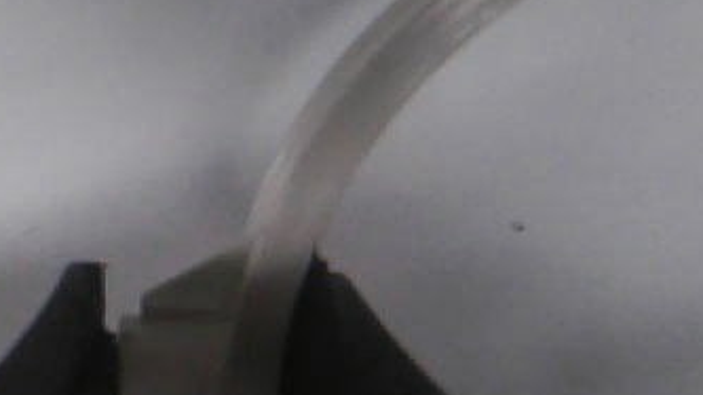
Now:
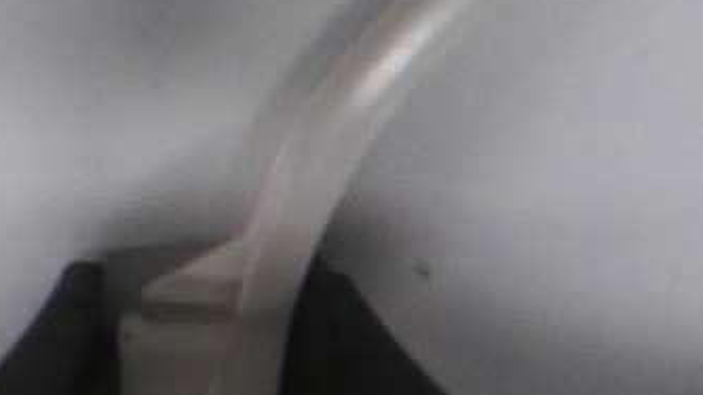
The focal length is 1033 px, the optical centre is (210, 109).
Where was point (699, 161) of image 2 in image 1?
[689, 110]
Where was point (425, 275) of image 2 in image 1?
[519, 234]
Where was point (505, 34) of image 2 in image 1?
[527, 58]
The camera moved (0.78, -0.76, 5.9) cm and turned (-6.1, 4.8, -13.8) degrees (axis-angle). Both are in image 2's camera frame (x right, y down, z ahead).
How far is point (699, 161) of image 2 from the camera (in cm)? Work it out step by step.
Match in image 1: (689, 110)
Lens distortion: small
Without the rotation = (689, 110) rotated by (6.1, -4.8, 13.8) degrees = (588, 103)
Disparity in x = 588 - 699 = -111 px
Pixels from centre = 588 - 210 = 378 px
Depth = (focal length · move right - pixels from centre · move ahead) / disparity = (1033 · 0.78 - 378 · 5.9) / (-111) = (805.74 - 2230.2) / (-111) = -1424.46 / (-111) = 12.8 cm
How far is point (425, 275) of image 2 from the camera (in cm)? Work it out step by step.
Match in image 1: (519, 234)
Lens distortion: small
Without the rotation = (519, 234) rotated by (6.1, -4.8, 13.8) degrees = (401, 181)
Disparity in y = 181 - 275 = -94 px
Pixels from centre = 181 - 109 = 72 px
Depth = (focal length · move down - pixels from centre · move ahead) / disparity = (1033 · (-0.76) - 72 · 5.9) / (-94) = (-785.08 - 424.8) / (-94) = -1209.88 / (-94) = 12.9 cm
